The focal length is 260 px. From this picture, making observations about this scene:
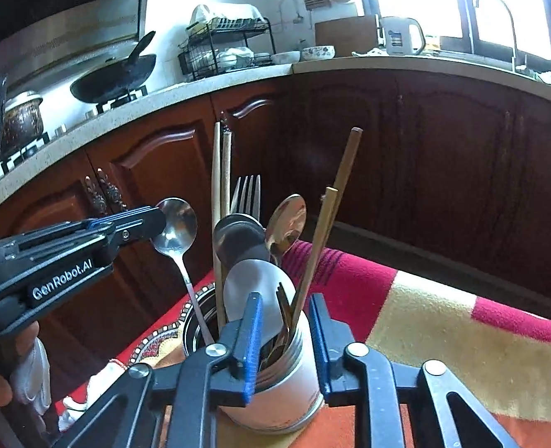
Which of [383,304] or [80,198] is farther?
[80,198]

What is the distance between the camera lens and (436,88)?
0.581 m

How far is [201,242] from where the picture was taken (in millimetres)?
837

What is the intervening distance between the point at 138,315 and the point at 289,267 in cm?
64.7

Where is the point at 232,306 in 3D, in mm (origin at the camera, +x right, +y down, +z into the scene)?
(-31, 58, 175)

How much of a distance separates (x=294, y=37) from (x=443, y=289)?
1.642 m

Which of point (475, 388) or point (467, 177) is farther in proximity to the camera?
point (467, 177)

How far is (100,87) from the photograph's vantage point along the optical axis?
1.916 feet

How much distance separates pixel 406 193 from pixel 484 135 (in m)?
0.389

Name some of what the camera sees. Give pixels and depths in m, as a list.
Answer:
- silver spoon (176, 228): 0.177 m
- white holder cup (275, 381): 0.130 m
- blanket-covered tabletop (465, 340): 0.179 m

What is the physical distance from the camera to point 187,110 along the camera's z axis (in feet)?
2.160

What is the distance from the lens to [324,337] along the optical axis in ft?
0.274

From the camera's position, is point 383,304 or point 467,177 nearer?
point 383,304

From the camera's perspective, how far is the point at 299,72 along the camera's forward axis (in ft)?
2.875

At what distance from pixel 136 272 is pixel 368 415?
0.767 metres

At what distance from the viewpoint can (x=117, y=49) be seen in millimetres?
771

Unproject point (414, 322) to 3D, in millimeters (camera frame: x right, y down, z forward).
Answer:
(139, 97, 215)

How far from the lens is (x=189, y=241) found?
182 mm
